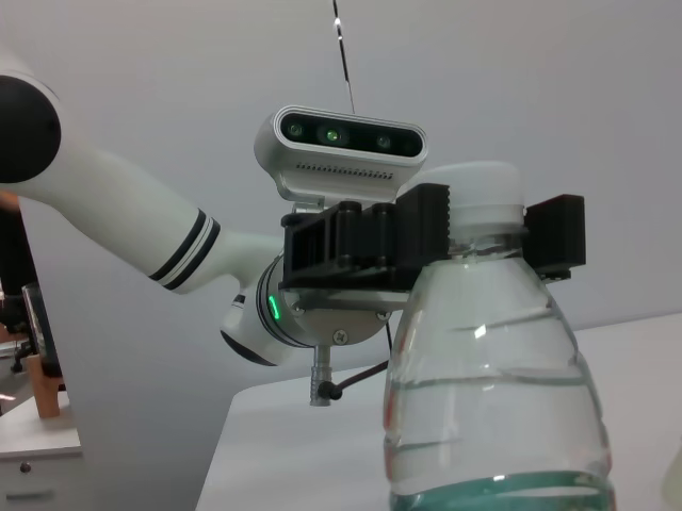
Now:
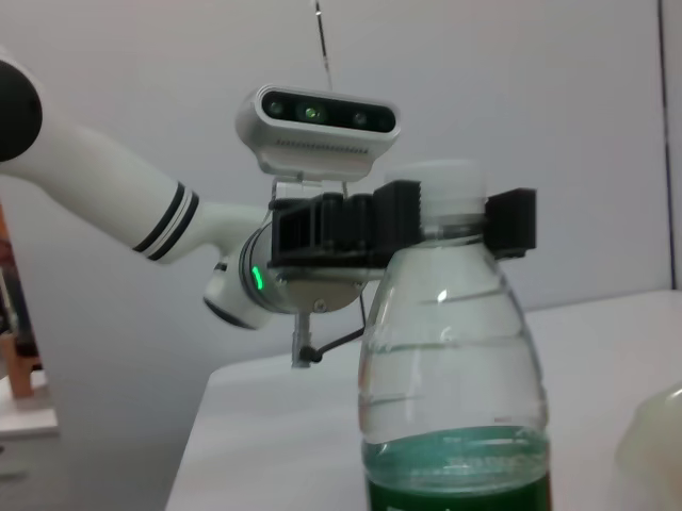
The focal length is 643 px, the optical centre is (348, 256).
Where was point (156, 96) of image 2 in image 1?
[178, 117]
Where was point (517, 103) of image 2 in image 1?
[547, 120]
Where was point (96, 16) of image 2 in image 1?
[119, 38]
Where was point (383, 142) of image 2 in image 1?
[408, 166]
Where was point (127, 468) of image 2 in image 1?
[148, 495]
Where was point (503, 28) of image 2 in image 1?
[532, 43]
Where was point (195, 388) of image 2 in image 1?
[217, 412]
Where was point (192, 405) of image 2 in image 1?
[213, 430]
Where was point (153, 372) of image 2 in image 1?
[175, 396]
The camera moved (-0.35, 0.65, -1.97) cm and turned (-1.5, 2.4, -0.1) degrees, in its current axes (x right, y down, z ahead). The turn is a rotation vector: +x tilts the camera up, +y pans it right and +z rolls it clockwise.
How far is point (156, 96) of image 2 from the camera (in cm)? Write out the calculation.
Same point in image 1: (178, 117)
Lens distortion: small
Corrected for the turn = (178, 117) rotated by (1.5, -2.4, 0.1) degrees = (148, 97)
Shift in x = 148 − 156 = -8 px, too small to triangulate
Depth ≈ 76.1 cm
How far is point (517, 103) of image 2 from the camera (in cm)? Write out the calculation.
Same point in image 1: (547, 120)
Lens distortion: small
Corrected for the turn = (547, 120) rotated by (1.5, -2.4, 0.1) degrees = (519, 104)
Shift in x = 519 − 517 = 2 px, too small to triangulate
Depth ≈ 79.4 cm
